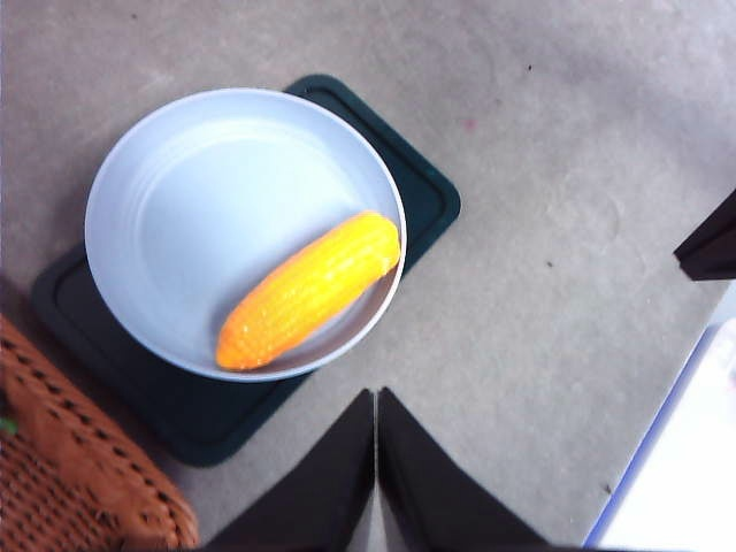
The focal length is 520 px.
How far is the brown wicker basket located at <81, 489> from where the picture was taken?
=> 28.3 cm
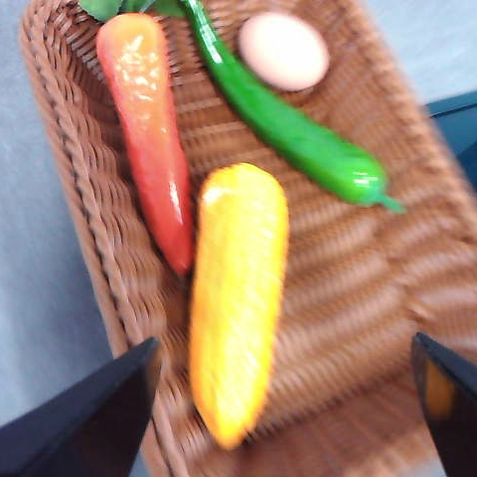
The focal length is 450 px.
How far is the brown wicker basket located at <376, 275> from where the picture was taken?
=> 28.3 cm
